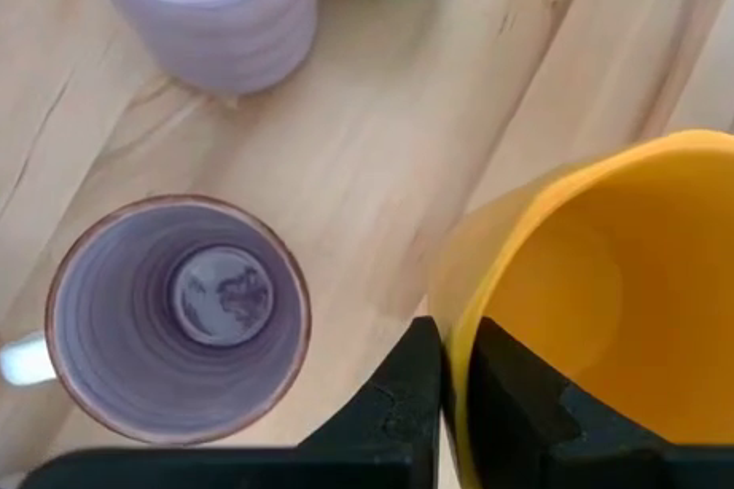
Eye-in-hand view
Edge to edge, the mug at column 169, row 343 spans 8.5 cm.
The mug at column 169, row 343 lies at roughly 24.3 cm from the camera.
